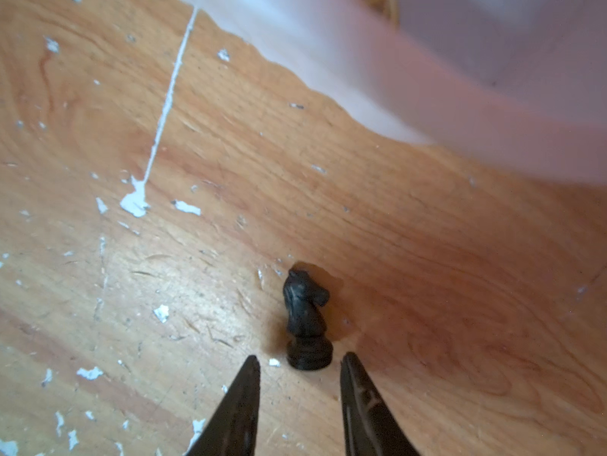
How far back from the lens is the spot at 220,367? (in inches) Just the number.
4.3

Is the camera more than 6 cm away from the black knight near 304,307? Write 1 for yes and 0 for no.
1

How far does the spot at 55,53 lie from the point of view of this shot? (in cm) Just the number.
9.1

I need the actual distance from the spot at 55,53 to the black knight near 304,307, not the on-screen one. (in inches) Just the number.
5.0

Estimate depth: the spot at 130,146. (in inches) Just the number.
3.8

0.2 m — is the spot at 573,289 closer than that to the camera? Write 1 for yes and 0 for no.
1

